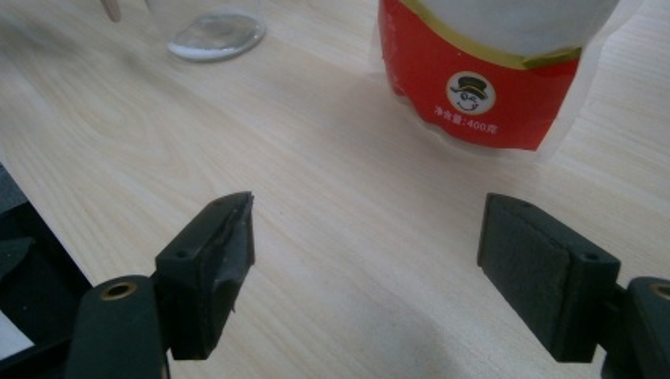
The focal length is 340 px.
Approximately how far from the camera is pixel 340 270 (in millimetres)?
149

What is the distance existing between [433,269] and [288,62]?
0.176 meters

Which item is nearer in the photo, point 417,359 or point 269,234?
point 417,359

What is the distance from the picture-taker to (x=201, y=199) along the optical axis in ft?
0.582

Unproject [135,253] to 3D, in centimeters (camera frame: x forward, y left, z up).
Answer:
(16.1, 9.4, -3.0)

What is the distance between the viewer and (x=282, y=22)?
27.7 cm

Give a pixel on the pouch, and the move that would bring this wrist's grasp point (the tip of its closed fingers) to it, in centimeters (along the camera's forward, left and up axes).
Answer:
[489,75], offset (3.2, -5.7, 5.7)

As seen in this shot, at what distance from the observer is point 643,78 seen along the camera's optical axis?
0.690ft

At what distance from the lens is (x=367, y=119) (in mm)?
204

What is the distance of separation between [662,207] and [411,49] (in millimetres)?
138

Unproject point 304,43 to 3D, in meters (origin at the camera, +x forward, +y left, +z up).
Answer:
(0.257, 0.022, 0.111)

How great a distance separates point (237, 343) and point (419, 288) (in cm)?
7.6

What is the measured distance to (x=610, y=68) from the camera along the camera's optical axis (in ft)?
0.714

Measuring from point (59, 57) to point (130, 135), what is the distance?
0.426 feet

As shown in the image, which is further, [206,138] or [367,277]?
[206,138]

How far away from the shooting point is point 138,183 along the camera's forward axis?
0.187 m

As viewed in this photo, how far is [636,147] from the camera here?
0.590ft

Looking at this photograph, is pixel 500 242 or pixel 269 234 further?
pixel 269 234
